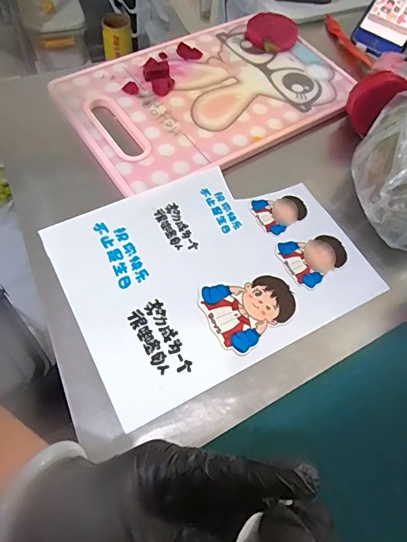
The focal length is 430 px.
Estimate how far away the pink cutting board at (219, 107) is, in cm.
54.7
